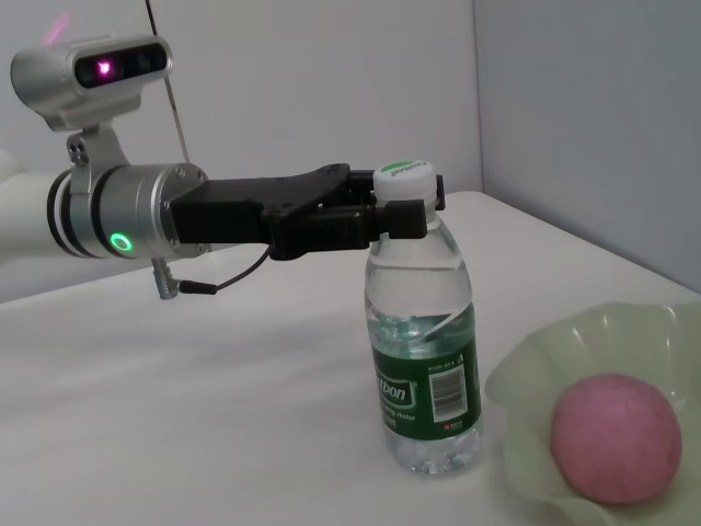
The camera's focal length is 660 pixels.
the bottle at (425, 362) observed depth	36.0 centimeters
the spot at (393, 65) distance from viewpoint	79.5 centimeters
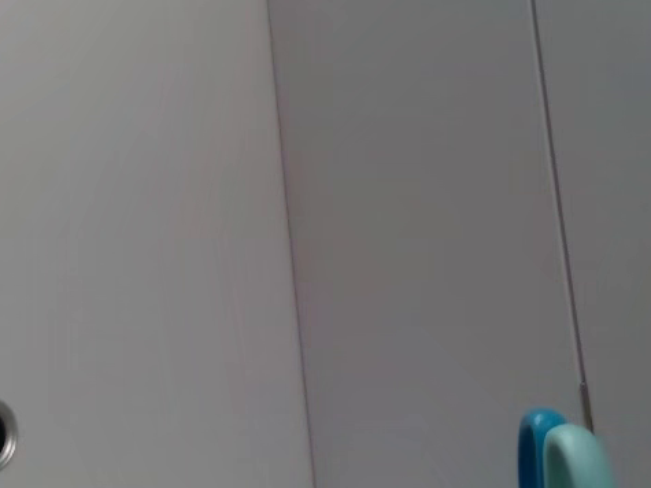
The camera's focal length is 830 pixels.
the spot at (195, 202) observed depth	83.9 centimeters
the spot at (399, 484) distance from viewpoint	73.4 centimeters
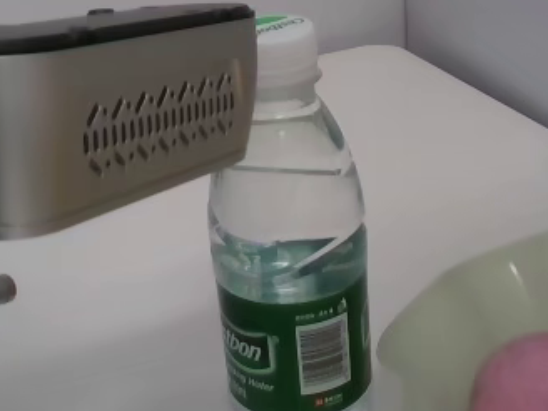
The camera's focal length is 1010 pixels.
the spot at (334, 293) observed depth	38.0 centimeters
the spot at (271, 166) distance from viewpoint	36.5 centimeters
